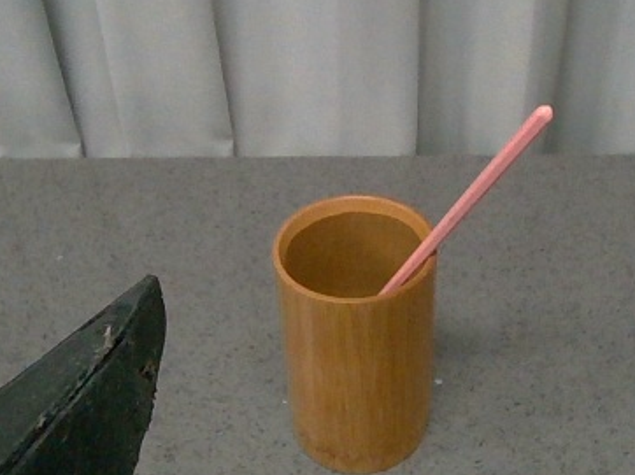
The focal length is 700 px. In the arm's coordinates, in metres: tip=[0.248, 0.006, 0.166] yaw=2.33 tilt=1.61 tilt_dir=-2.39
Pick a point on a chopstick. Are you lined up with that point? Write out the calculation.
Chopstick: pixel (469, 198)
Going straight down, the gripper lands: below the picture
Offset right in the picture ≈ 0.030 m
Offset up in the picture ≈ 0.185 m
Picture right, in the arm's axes = (cos(yaw), sin(yaw)) = (cos(2.33), sin(2.33)) = (-0.688, 0.725)
Picture up, in the arm's axes = (-sin(yaw), cos(yaw)) = (-0.725, -0.688)
Move = offset right × picture right + offset up × picture up = 0.030 × (-0.688, 0.725) + 0.185 × (-0.725, -0.688) = (-0.155, -0.106) m
New position = tip + move = (0.248, 0.006) + (-0.155, -0.106) = (0.093, -0.100) m
Length of the move = √((-0.155)² + (-0.106)²) = 0.188 m
Lined up (within 0.02 m)? 0.188 ≥ 0.02, so no
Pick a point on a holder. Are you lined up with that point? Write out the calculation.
Holder: pixel (355, 332)
Going straight down, the gripper lands: below the picture
Offset right in the picture ≈ -0.023 m
Offset up in the picture ≈ 0.164 m
Picture right, in the arm's axes = (cos(yaw), sin(yaw)) = (cos(2.33), sin(2.33)) = (-0.688, 0.725)
Picture up, in the arm's axes = (-sin(yaw), cos(yaw)) = (-0.725, -0.688)
Move = offset right × picture right + offset up × picture up = -0.023 × (-0.688, 0.725) + 0.164 × (-0.725, -0.688) = (-0.103, -0.130) m
New position = tip + move = (0.248, 0.006) + (-0.103, -0.130) = (0.145, -0.124) m
Length of the move = √((-0.103)² + (-0.130)²) = 0.166 m
Lined up (within 0.02 m)? 0.166 ≥ 0.02, so no
